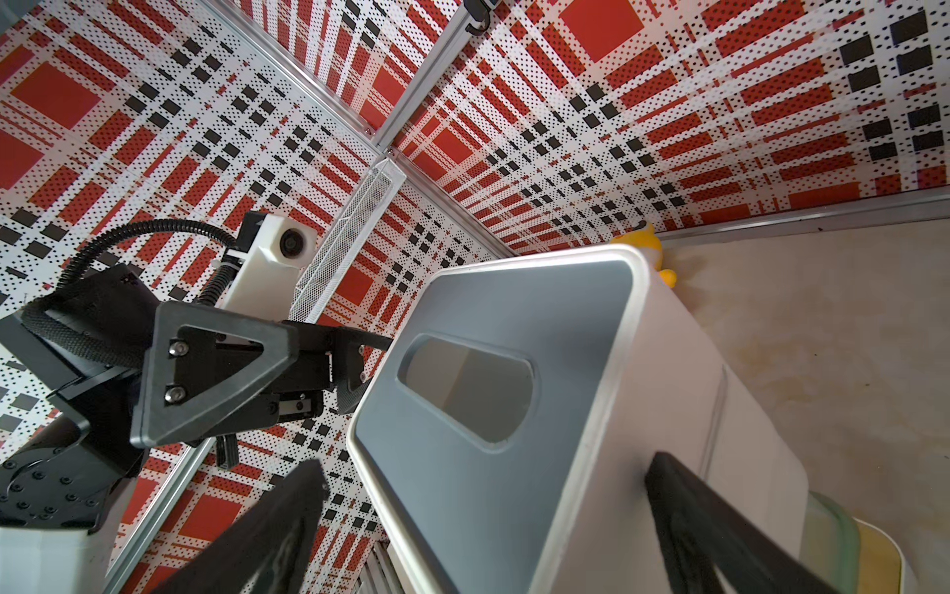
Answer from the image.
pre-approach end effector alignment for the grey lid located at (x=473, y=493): 2 mm left, 16 mm down
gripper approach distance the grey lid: 7 mm
